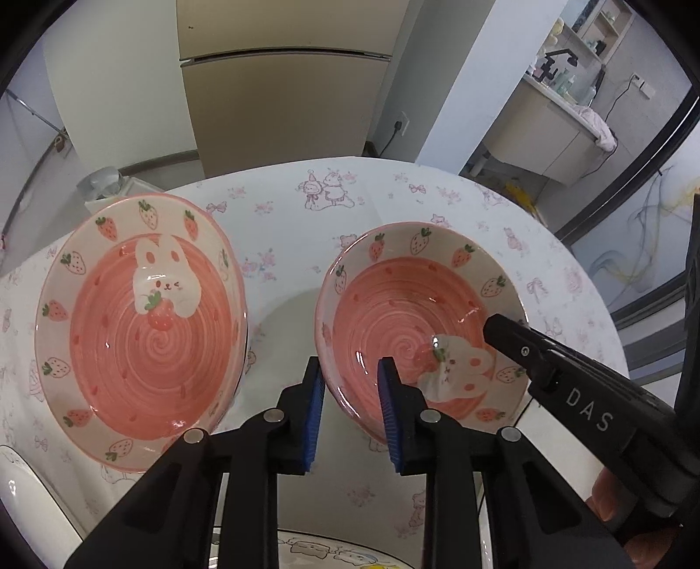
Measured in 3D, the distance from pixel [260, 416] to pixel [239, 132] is 79 cm.
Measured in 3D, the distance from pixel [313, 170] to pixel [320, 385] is 20 cm.
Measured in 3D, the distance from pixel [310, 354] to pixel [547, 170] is 149 cm.
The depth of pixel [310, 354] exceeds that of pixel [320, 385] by 6 cm.
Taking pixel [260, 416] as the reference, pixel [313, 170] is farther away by 15 cm.
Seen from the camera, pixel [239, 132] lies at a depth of 61 cm.
